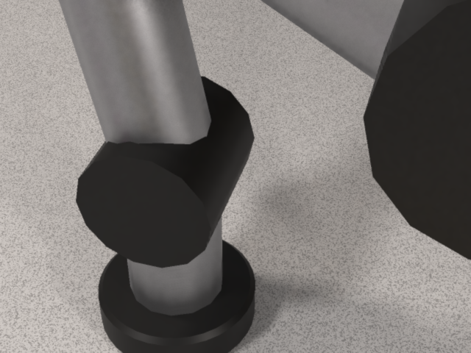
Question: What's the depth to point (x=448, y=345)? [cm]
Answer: Its depth is about 64.5 cm.

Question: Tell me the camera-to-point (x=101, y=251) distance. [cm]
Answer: It's about 72.7 cm away.

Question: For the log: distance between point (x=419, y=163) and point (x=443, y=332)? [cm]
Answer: Close to 45.1 cm.

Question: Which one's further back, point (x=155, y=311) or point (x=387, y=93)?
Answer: Point (x=155, y=311), it's more distant.

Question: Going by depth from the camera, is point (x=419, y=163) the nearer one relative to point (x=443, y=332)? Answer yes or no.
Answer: yes

